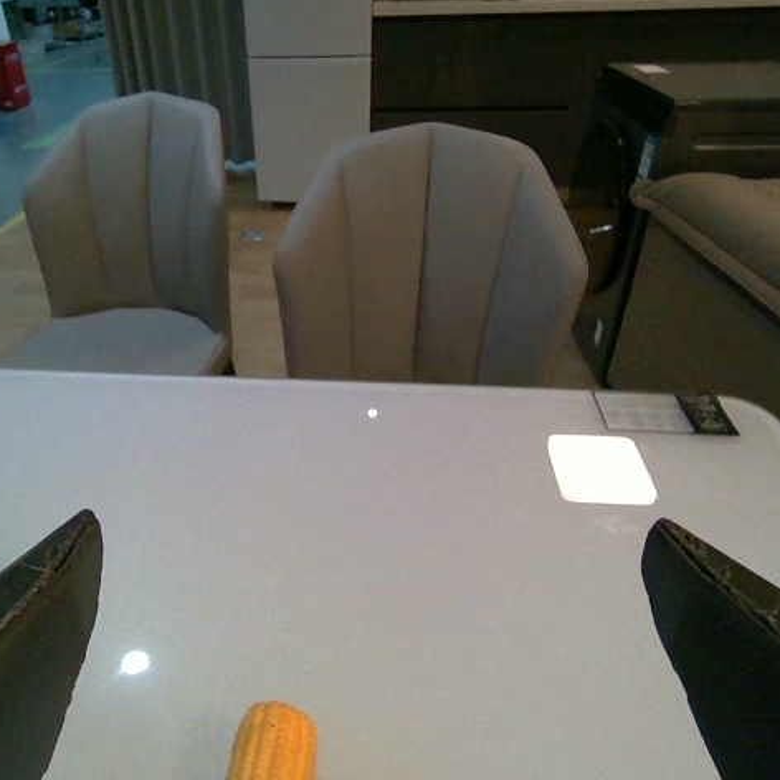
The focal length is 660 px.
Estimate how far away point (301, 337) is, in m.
1.068
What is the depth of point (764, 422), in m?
0.724
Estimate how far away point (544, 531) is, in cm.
59.0
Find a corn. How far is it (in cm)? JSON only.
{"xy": [275, 747], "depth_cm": 35.9}
